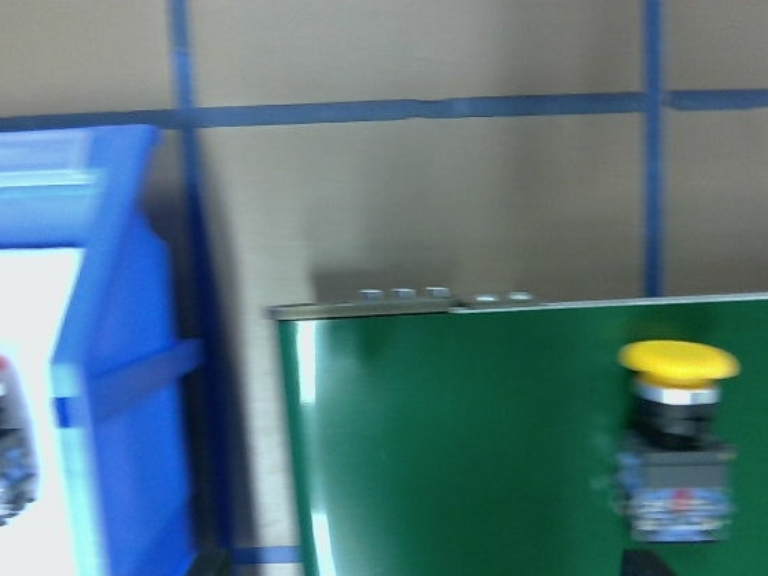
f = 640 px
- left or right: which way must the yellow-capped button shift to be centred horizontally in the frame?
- left
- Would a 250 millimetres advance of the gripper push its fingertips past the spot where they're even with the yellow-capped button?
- yes
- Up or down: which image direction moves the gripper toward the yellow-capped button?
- up
